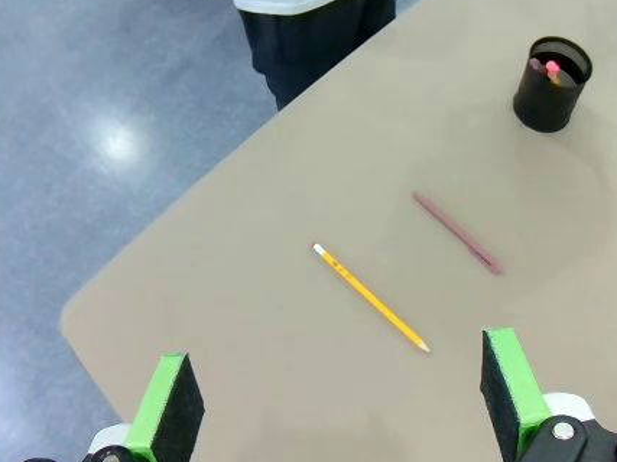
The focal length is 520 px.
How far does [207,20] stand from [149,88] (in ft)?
1.307

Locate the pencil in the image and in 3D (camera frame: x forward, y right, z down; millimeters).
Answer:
(372,298), at (581, 71, 75)

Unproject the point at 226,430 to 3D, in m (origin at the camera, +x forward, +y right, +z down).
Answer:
(0.549, -0.092, 0.221)

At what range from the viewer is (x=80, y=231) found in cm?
176.5

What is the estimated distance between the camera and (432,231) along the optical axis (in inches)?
23.90

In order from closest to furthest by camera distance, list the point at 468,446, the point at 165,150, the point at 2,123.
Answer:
1. the point at 468,446
2. the point at 165,150
3. the point at 2,123

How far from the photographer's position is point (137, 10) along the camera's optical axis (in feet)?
7.127

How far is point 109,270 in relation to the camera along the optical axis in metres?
0.643

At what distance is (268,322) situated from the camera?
1.938ft

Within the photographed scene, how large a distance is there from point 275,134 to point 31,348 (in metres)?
1.416

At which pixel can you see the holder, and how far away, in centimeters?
(554, 84), 55.0 centimeters

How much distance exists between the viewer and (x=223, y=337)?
0.591 meters

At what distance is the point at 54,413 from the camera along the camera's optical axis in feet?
4.982

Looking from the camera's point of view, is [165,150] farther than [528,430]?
Yes

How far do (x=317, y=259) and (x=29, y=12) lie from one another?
8.348ft

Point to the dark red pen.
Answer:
(458,233)

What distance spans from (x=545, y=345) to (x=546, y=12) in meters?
0.519

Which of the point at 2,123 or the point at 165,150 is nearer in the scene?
the point at 165,150

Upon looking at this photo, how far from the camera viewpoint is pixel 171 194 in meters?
1.771

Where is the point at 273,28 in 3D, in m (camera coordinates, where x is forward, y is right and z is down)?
(0.959, -0.070, -0.390)
